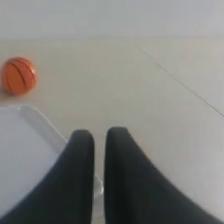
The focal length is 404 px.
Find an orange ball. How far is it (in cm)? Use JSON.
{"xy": [18, 76], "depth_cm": 64.0}
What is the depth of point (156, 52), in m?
1.12
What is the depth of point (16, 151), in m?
0.55
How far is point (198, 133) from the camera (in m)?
0.80
